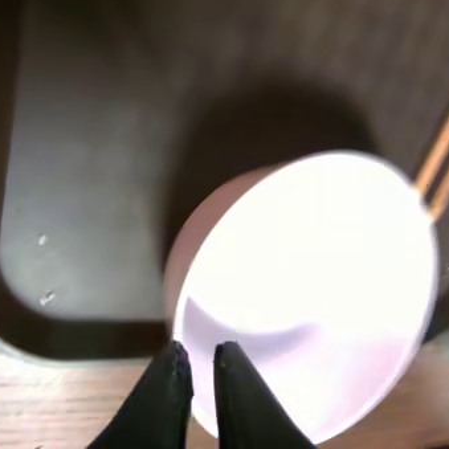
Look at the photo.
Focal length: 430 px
[request] Along the direction of approach, how far does the white bowl near (x=313, y=290) lie ahead of the tips, in millimeters?
[reply] 111 mm
[request] Sideways distance, fingertips to the white bowl near (x=313, y=290), in millimeters?
[reply] 61 mm to the right
